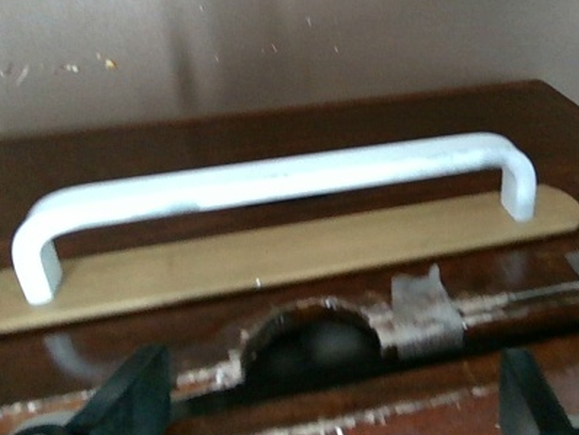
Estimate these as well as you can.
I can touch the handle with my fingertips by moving 72 mm left, 48 mm up and 3 mm forward.
